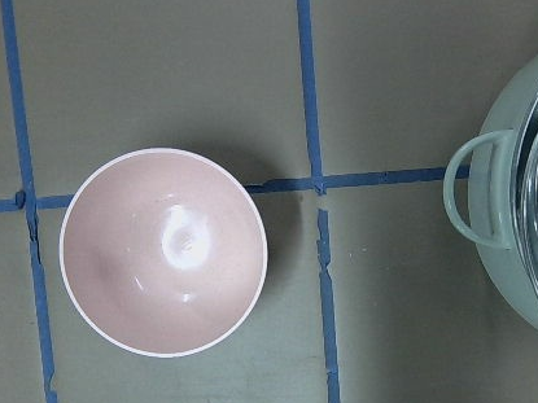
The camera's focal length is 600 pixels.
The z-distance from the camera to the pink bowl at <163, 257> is 48.6cm.
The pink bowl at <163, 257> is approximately 14.2cm in width.
